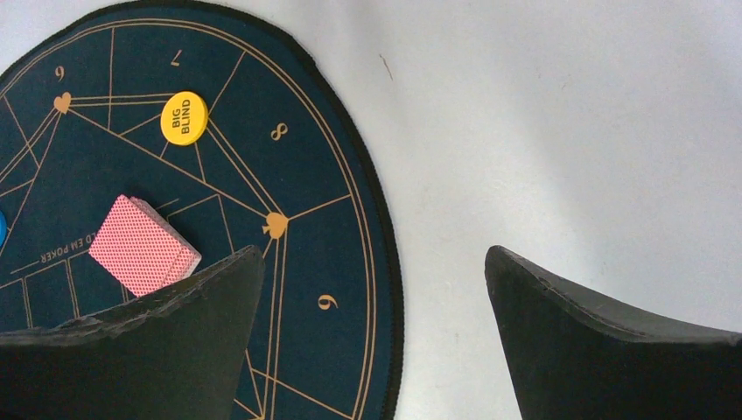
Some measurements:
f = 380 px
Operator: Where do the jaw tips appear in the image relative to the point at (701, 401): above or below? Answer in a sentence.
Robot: The jaw tips appear above the point at (701, 401) in the image.
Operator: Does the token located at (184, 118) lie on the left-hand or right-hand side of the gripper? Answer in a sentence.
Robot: Compared with the jaws, the token located at (184, 118) is off to the left.
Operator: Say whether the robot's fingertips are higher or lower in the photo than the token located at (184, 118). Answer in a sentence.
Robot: In the photo, the robot's fingertips appear lower than the token located at (184, 118).
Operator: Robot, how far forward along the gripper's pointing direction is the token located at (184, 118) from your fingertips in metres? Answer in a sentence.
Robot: In the pointing direction, the distance still to close between the jaws and the token located at (184, 118) is 0.204 metres.
